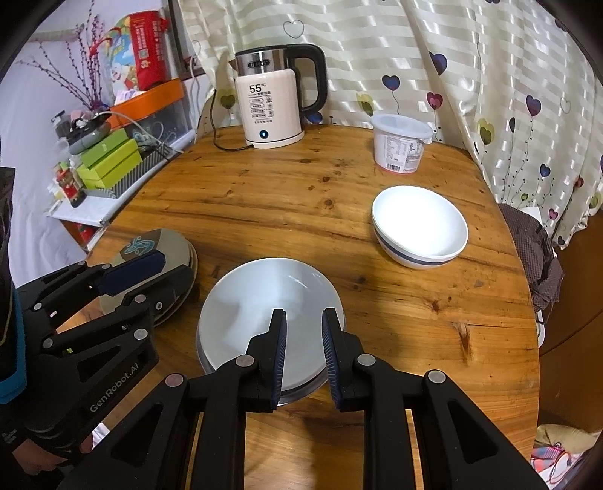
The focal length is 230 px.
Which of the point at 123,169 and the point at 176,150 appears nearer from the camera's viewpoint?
the point at 123,169

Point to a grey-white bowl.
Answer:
(269, 307)

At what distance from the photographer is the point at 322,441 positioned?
15.1cm

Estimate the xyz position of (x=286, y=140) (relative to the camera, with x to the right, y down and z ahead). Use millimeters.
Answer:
(-32, -261, 479)

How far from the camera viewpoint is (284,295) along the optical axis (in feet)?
0.583

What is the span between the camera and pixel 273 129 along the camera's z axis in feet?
1.471

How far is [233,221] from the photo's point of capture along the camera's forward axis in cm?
33.0

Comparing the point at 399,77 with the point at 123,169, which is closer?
the point at 399,77

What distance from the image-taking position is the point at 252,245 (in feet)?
0.974

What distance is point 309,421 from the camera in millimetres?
164

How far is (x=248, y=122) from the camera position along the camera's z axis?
0.446 meters

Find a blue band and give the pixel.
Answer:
(404, 256)

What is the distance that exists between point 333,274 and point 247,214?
0.164 m

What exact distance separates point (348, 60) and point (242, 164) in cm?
39.1

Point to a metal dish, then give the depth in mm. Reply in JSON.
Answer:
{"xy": [302, 392], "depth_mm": 146}

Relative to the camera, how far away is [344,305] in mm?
233

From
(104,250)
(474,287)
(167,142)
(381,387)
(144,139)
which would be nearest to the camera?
(381,387)

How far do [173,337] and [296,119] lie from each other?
1.585ft

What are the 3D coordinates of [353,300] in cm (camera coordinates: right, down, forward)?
(5.5, 4.7, 23.6)

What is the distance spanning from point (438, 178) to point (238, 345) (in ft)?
1.427
